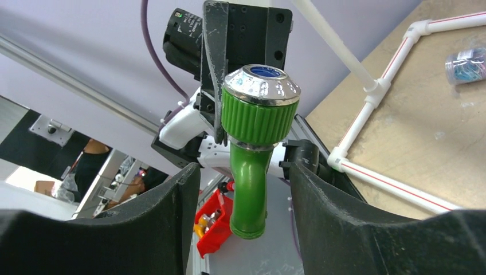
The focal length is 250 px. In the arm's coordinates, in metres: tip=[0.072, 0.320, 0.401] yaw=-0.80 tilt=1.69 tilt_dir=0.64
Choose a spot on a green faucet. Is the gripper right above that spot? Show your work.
Green faucet: at (260, 91)
Where the gripper would land: (244, 166)
Gap right in the picture: about 0.045 m
Gap up in the picture: about -0.004 m
Picture right, in the arm's axes = (cos(yaw), sin(yaw)) = (cos(-0.80), sin(-0.80)) = (0.697, -0.717)
Picture up, in the arm's axes = (-sin(yaw), cos(yaw)) = (0.717, 0.697)
Move = gap right * picture right + gap up * picture up = 0.045 * (0.697, -0.717) + (-0.004) * (0.717, 0.697) = (0.028, -0.035) m
Goal = tip + move = (0.072, 0.320) + (0.028, -0.035) = (0.100, 0.285) m
Distance to move = sqrt(0.028^2 + (-0.035)^2) = 0.045 m
Lined up (within 0.02 m)? 0.045 >= 0.02, so no
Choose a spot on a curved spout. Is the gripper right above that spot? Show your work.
Curved spout: at (250, 161)
Where the gripper would land: (244, 166)
Gap right in the picture: about 0.014 m
Gap up in the picture: about -0.010 m
Picture right, in the arm's axes = (cos(yaw), sin(yaw)) = (cos(-0.80), sin(-0.80)) = (0.697, -0.717)
Picture up, in the arm's axes = (-sin(yaw), cos(yaw)) = (0.717, 0.697)
Move = gap right * picture right + gap up * picture up = 0.014 * (0.697, -0.717) + (-0.010) * (0.717, 0.697) = (0.003, -0.017) m
Goal = tip + move = (0.072, 0.320) + (0.003, -0.017) = (0.075, 0.303) m
Distance to move = sqrt(0.003^2 + (-0.017)^2) = 0.017 m
Lined up (within 0.02 m)? 0.017 < 0.02, so yes
